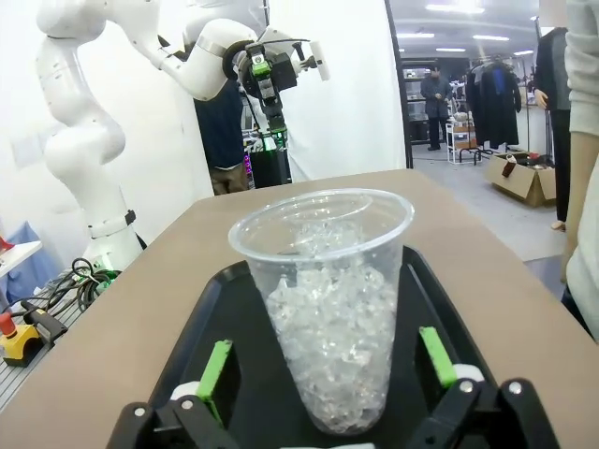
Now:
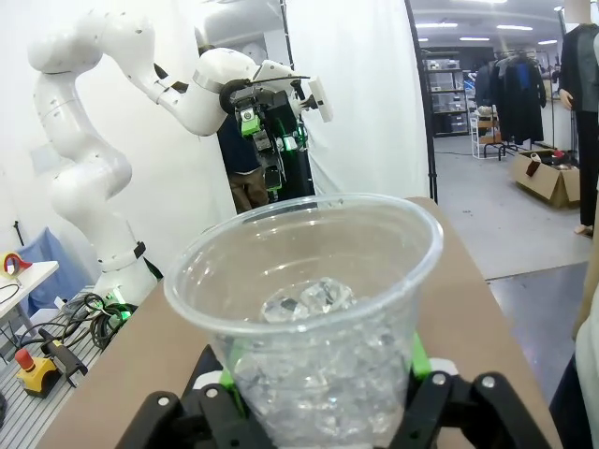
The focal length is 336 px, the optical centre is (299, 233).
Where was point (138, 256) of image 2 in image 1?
[128, 223]
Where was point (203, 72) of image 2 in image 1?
[208, 36]
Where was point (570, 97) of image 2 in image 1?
[545, 97]
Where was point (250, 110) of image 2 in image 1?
[260, 56]
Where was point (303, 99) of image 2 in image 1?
[303, 60]
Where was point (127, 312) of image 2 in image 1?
[116, 279]
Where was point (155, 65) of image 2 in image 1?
[159, 36]
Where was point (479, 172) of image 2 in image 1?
[455, 175]
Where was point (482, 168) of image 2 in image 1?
[457, 172]
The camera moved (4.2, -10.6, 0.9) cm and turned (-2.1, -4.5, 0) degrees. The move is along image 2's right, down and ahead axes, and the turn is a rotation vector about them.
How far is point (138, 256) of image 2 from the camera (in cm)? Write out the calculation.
Match in image 1: (128, 223)
Lens distortion: too large to triangulate
Depth ≈ 74.6 cm
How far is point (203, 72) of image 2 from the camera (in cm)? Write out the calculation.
Match in image 1: (208, 36)
Lens distortion: too large to triangulate
Depth ≈ 54.8 cm
